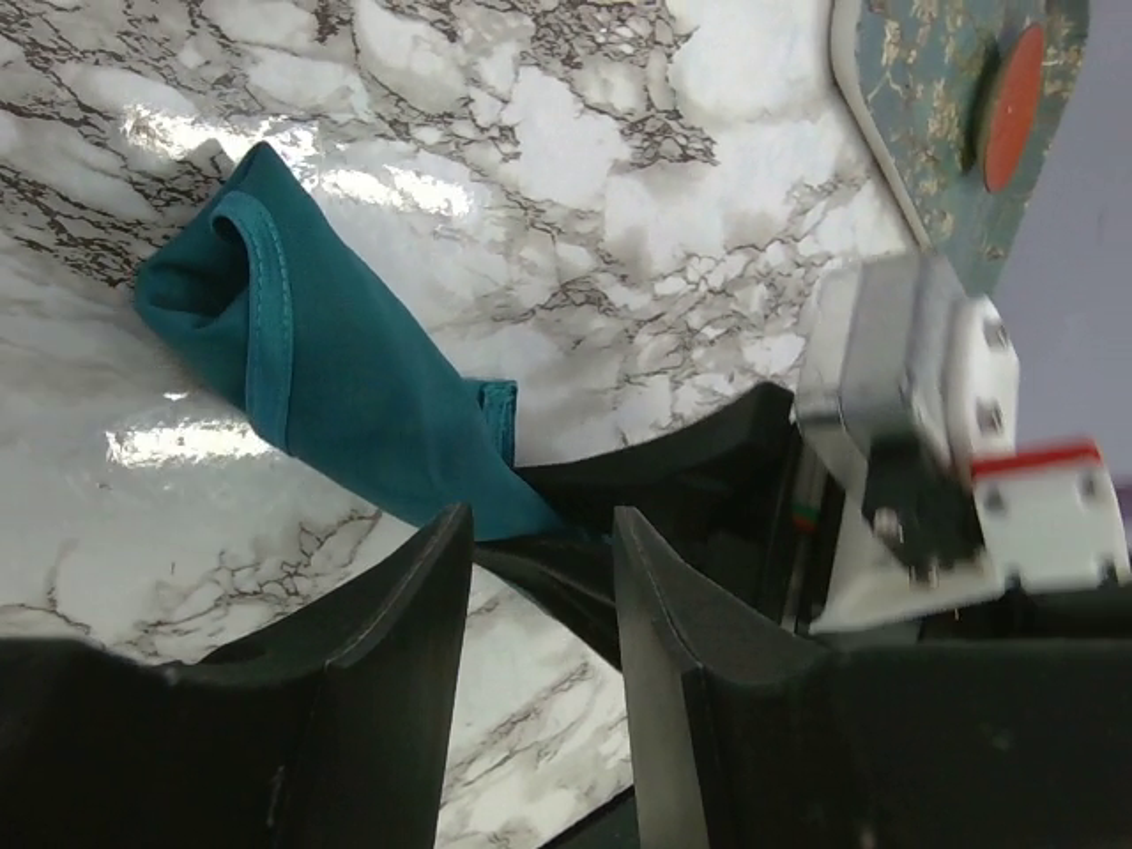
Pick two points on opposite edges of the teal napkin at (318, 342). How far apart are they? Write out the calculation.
Actual span ≈ 12.5 cm
Edges: (193, 221), (515, 534)
Apparent span = √((515 - 193)² + (534 - 221)²) = 449 px
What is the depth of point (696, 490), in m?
0.206
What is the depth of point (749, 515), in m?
0.191
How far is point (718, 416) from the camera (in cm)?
20.2
